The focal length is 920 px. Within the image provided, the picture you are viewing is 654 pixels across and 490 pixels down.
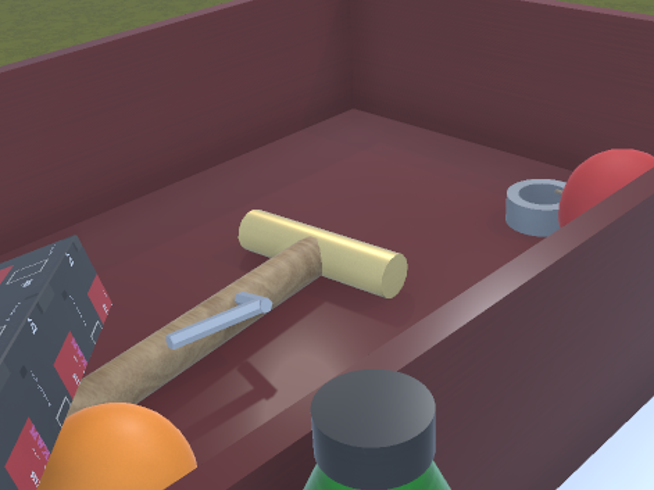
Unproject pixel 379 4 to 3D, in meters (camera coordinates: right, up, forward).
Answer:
(0.043, 0.194, 0.748)

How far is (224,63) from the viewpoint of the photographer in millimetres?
696

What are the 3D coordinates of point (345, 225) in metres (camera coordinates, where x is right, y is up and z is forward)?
(0.012, 0.013, 0.620)

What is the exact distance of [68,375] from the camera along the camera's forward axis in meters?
0.371

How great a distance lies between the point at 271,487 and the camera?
0.829 feet

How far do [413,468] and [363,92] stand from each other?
2.009 feet

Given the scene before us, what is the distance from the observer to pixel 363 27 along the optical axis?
30.34 inches

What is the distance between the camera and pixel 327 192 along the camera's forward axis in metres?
0.668

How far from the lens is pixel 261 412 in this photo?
0.451 meters

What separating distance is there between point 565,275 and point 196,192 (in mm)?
389

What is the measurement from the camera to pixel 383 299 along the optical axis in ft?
1.759

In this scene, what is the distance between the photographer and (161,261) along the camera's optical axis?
0.590 metres

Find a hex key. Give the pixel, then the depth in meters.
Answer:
(221, 321), 0.465 meters
